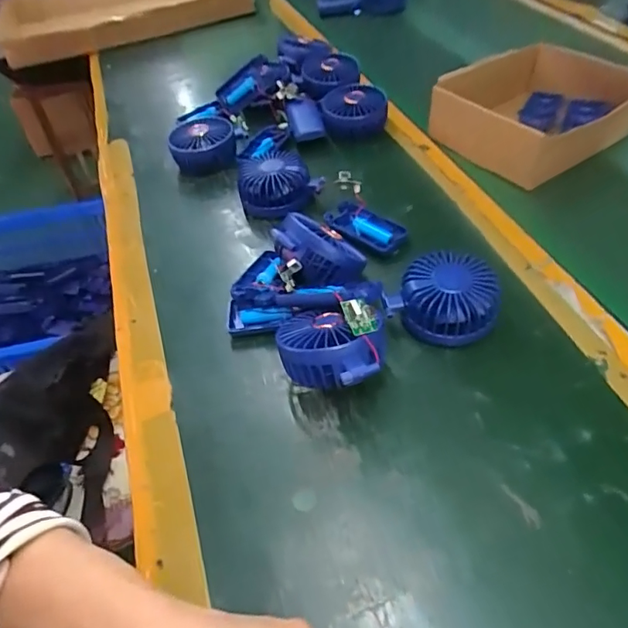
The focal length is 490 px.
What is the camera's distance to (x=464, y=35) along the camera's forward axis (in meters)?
1.430

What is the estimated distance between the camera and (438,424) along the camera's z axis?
0.388m

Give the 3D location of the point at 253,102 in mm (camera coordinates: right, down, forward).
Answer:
(-92, -321, 742)

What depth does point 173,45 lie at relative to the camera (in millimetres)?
981

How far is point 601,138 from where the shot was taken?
1.978ft

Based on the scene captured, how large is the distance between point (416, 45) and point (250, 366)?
98.5 centimetres

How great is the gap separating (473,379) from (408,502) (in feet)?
0.399

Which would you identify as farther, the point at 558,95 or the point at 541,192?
the point at 558,95

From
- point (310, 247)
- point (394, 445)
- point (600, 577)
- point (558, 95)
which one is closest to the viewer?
point (600, 577)

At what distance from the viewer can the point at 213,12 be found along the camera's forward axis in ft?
3.270

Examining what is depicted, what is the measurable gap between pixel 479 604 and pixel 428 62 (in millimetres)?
1138

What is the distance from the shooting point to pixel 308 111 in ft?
2.280

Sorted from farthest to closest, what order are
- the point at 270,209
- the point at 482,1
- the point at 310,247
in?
1. the point at 482,1
2. the point at 270,209
3. the point at 310,247

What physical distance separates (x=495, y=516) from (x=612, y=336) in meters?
0.197

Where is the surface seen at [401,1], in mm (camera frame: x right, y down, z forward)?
(183, -656, 1027)

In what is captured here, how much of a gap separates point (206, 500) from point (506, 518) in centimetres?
21.4

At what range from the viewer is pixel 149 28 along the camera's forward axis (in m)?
0.975

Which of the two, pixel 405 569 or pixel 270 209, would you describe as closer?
pixel 405 569

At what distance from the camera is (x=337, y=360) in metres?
0.361

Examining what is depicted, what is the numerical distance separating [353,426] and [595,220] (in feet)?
1.248

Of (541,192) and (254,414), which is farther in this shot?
(541,192)

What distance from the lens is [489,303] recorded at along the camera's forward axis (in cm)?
42.5

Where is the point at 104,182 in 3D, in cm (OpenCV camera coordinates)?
(-30.1, -18.9, 70.2)
